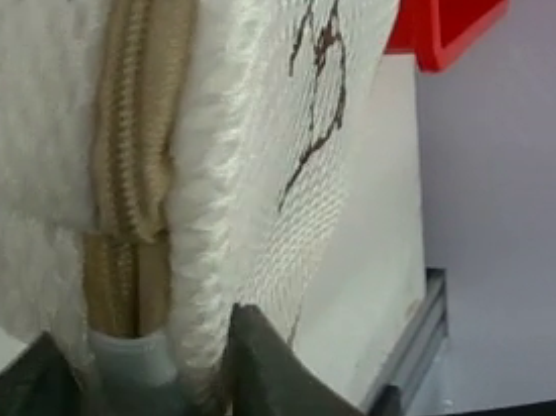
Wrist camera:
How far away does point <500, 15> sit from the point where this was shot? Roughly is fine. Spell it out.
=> Sixty-six centimetres
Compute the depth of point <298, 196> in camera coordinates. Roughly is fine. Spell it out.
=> Sixteen centimetres
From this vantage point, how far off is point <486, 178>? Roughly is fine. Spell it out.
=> Seventy-seven centimetres
